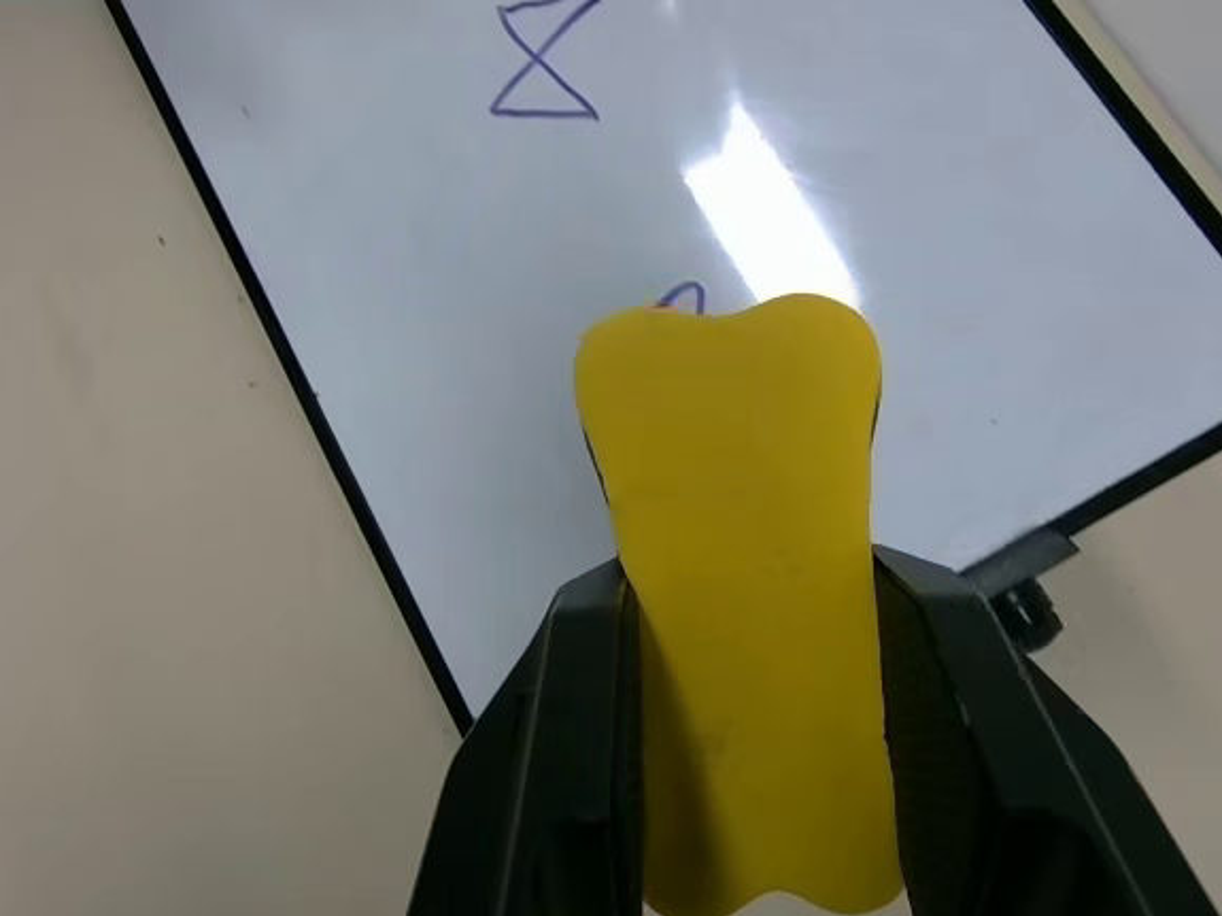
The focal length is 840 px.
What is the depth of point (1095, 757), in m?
0.064
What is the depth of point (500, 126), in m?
0.209
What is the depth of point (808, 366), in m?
0.094
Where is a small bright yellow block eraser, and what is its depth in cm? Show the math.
Location: (727, 423)
Edge pixels: (724, 317), (758, 896)
Size in the image = sqrt((758 - 724)**2 + (896 - 317)**2) = 580 px
True size ~ 6.2 cm
Distance = focal length * true size / size in the image = 840 * 6.2 / 580 = 9.0 cm
